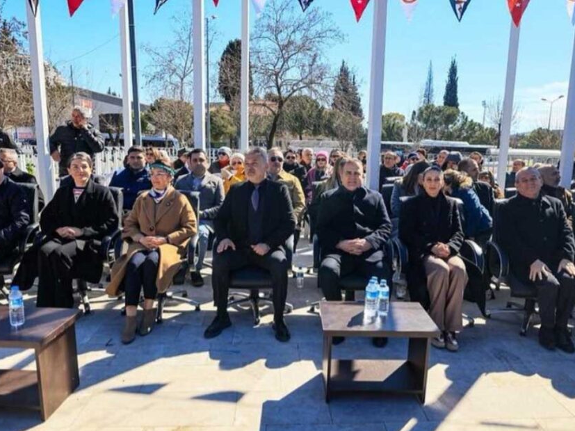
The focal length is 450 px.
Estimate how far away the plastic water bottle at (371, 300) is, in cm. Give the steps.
Edges: (372, 277), (370, 324)
True size ≈ 28.1 cm
Size in pixels = √((372 - 370)² + (324 - 277)²) = 47 px
Depth = focal length × true size / size in pixels = 450 × 28.1 / 47 = 269.0 cm
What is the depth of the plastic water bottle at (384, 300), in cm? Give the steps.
Edges: (384, 278), (383, 317)
True size ≈ 23.9 cm
Size in pixels = √((384 - 383)² + (317 - 278)²) = 39 px
Depth = focal length × true size / size in pixels = 450 × 23.9 / 39 = 275.8 cm
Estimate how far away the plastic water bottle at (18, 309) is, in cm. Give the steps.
Edges: (15, 285), (17, 327)
True size ≈ 22.2 cm
Size in pixels = √((17 - 15)² + (327 - 285)²) = 42 px
Depth = focal length × true size / size in pixels = 450 × 22.2 / 42 = 237.9 cm
